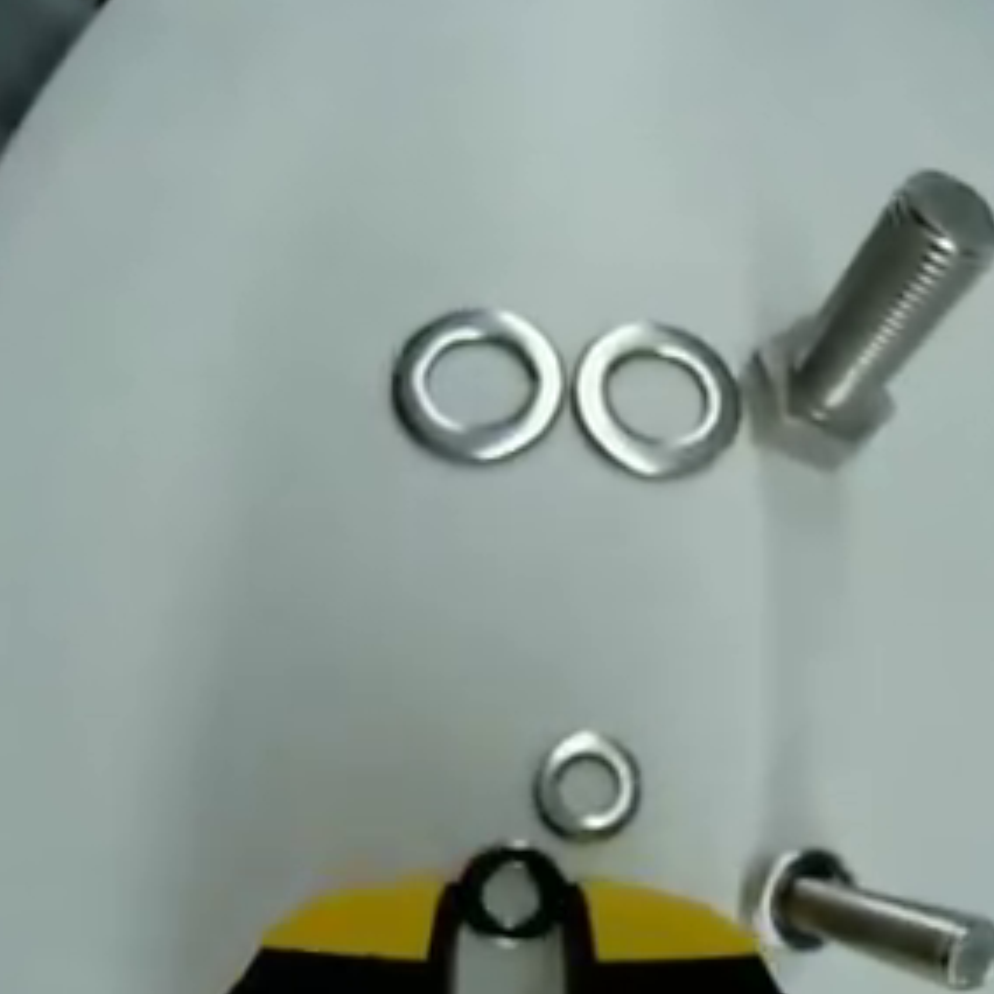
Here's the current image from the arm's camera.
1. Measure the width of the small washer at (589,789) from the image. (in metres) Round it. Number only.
0.02
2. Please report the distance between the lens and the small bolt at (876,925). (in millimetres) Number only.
82
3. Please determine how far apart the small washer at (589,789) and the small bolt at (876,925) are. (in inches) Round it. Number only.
2
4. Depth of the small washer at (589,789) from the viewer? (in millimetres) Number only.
126
